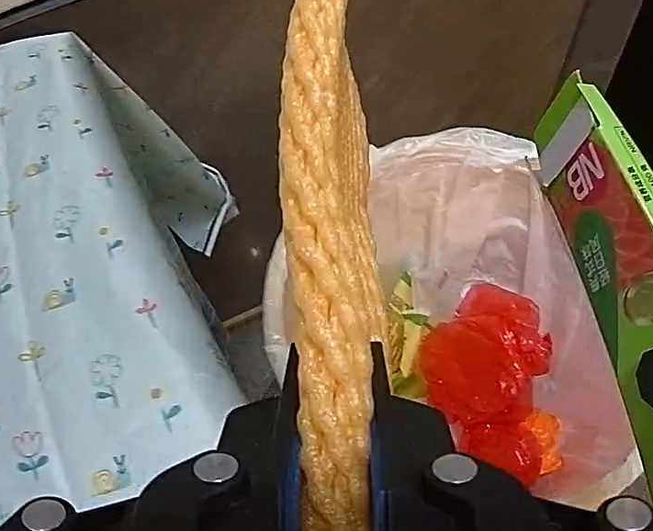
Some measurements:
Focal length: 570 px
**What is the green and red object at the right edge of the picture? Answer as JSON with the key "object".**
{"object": "box"}

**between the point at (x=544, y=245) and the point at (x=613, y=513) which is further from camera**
the point at (x=544, y=245)

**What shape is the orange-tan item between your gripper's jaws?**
It is a long, narrow strip with a braided-looking surface.

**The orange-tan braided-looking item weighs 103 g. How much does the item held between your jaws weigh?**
The item held between your jaws weighs 103 g.

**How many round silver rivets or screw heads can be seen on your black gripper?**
Four rivets

